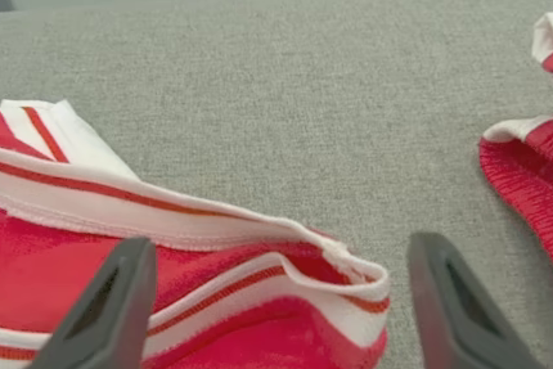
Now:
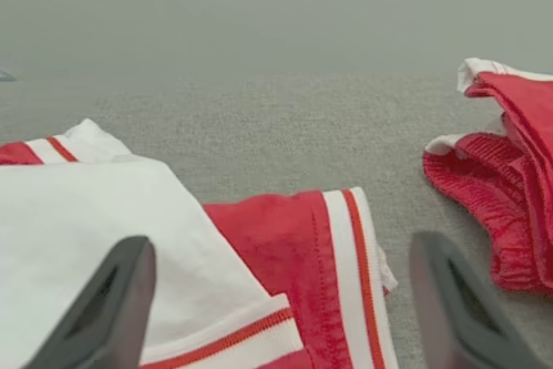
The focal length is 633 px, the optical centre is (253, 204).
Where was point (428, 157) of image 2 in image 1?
[487, 145]
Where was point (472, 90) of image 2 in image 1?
out of view
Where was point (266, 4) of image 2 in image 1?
out of view
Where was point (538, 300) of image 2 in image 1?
out of view
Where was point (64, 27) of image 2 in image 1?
out of view
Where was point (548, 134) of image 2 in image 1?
out of view
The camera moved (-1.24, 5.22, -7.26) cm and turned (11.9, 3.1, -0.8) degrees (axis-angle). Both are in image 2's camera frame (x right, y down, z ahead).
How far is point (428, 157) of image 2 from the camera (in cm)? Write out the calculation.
Match in image 1: (487, 145)
Lens distortion: small
Without the rotation = (487, 145) rotated by (-11.9, -3.1, 0.8) degrees = (449, 280)
Disparity in y = 280 - 157 = 123 px
Pixels from centre = 280 - 204 = 76 px
Depth = (focal length × move down - pixels from centre × move ahead) / disparity = (633 × 5.22 - 76 × (-7.26)) / 123 = (3304.26 - (-551.76)) / 123 = 3856.02 / 123 = 31.3 cm
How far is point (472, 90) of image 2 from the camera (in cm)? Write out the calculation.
Match in image 1: out of view, so can't triangulate
Estimated depth ≈ 28.9 cm
